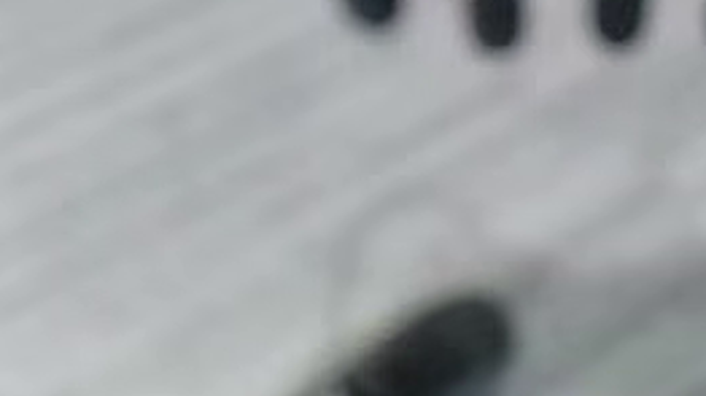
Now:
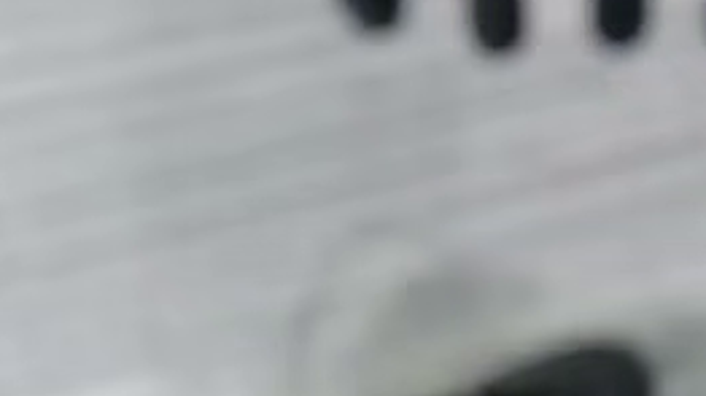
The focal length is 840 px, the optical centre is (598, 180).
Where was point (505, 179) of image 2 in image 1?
[313, 169]
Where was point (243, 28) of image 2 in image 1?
[0, 88]
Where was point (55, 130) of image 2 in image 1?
out of view
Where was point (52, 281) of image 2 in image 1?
out of view
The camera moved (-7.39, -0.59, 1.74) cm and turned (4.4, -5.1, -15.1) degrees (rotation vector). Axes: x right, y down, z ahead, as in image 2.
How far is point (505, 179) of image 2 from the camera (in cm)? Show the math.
Match in image 1: (313, 169)
Lens distortion: small
Without the rotation = (313, 169) rotated by (-4.4, 5.1, 15.1) degrees = (398, 170)
Parallax in x = 398 − 505 = -107 px
Pixels from centre = 398 − 598 = -200 px
Depth = (focal length × move right − pixels from centre × move ahead) / parallax = (840 × (-7.39) − (-200) × 1.74) / (-107) = (-6207.6 − (-348)) / (-107) = -5859.6 / (-107) = 54.8 cm
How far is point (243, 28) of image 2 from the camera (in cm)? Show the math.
Match in image 1: (0, 88)
Lens distortion: small
Without the rotation = (0, 88) rotated by (-4.4, 5.1, 15.1) degrees = (144, 22)
Parallax in x = 144 − 243 = -99 px
Pixels from centre = 144 − 598 = -454 px
Depth = (focal length × move right − pixels from centre × move ahead) / parallax = (840 × (-7.39) − (-454) × 1.74) / (-99) = (-6207.6 − (-789.96)) / (-99) = -5417.64 / (-99) = 54.7 cm
